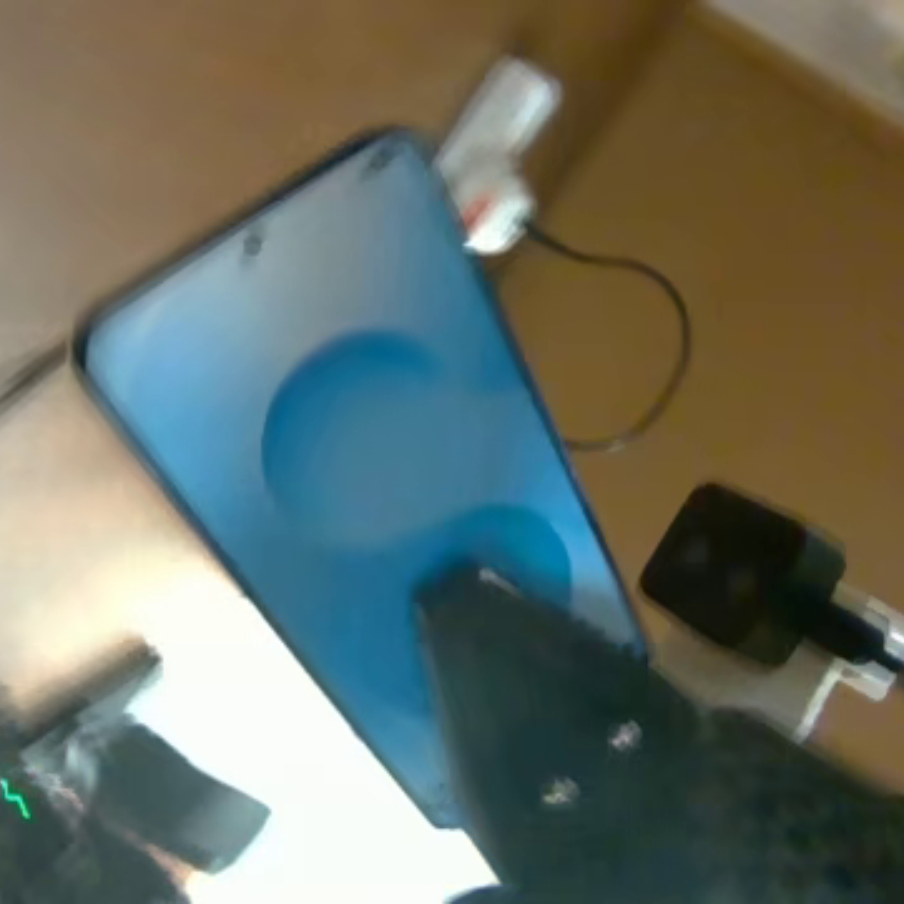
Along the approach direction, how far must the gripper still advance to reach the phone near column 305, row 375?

0.072 m forward.

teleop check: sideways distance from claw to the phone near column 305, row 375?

From here, 0.010 m left.

